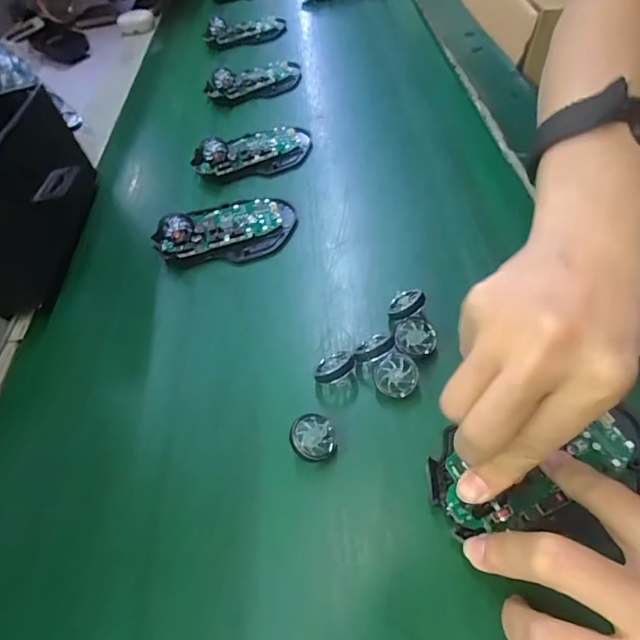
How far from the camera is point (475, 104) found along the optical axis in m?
0.46

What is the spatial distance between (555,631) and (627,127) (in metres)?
0.22

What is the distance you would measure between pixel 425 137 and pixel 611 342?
36.3 cm

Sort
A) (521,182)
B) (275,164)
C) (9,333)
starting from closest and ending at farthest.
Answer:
(9,333) → (521,182) → (275,164)

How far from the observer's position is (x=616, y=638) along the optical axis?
143mm

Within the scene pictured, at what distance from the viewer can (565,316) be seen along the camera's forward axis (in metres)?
0.15

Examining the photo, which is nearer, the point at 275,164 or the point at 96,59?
the point at 275,164

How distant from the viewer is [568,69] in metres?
0.28

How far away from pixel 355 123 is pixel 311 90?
0.08 metres

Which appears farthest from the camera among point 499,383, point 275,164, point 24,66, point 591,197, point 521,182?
point 24,66

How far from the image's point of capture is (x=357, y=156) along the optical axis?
46.4 cm

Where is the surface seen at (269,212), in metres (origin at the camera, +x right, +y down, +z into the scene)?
(-0.043, -0.092, 0.374)

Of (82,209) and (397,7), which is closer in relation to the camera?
(82,209)

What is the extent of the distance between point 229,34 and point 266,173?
0.37 meters

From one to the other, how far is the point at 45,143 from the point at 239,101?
0.22 meters

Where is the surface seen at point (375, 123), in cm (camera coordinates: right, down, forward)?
(6.1, -21.7, 48.5)

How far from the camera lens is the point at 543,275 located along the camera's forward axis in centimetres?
17.2

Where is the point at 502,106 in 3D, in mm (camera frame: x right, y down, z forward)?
(183, -214, 438)

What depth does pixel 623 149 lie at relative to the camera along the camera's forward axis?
0.21 metres

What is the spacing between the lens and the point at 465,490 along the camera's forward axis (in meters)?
0.19

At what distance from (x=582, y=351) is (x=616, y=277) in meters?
0.04

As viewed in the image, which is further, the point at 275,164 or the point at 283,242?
the point at 275,164

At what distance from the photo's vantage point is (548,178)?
0.714ft
